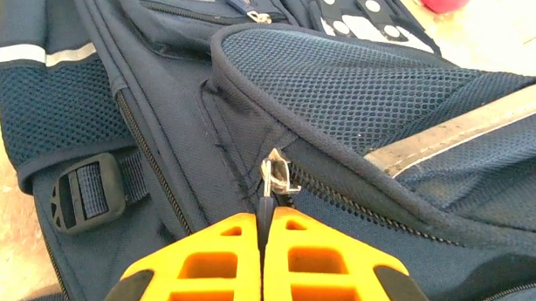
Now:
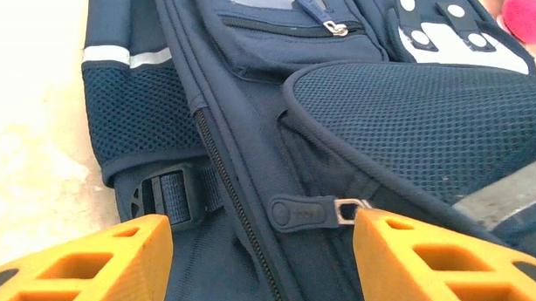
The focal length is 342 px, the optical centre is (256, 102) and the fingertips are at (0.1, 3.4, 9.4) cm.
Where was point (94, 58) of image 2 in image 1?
[4, 58]
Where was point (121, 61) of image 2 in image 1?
[35, 59]
